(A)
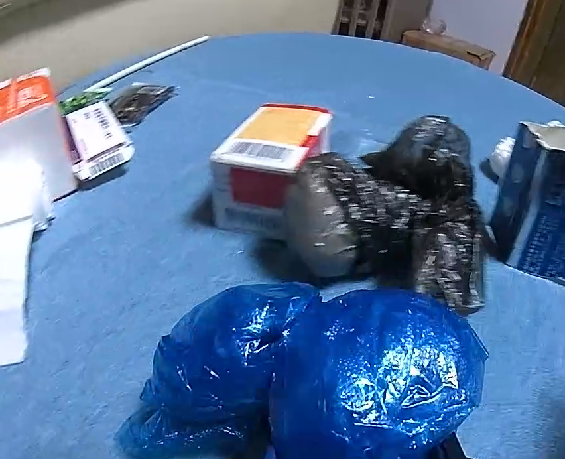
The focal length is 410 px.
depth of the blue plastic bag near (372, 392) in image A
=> 8.7 cm.
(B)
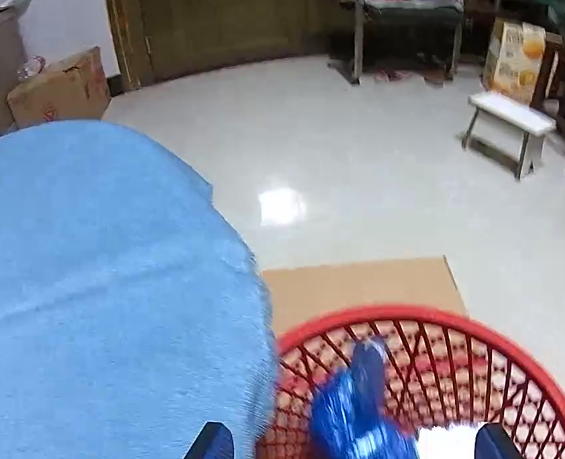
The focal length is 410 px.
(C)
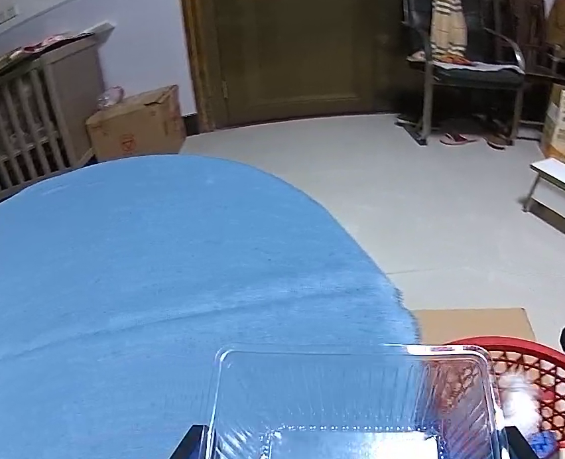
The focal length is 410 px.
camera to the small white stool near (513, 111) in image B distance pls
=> 130.9 cm.
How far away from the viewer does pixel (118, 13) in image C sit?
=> 213.1 cm.
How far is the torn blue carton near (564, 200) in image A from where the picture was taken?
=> 18.6 cm.
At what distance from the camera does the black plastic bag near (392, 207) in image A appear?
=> 18.4 cm.
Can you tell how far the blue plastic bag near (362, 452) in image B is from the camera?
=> 22.3 cm.
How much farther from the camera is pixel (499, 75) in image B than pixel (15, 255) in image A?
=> 166.7 cm.
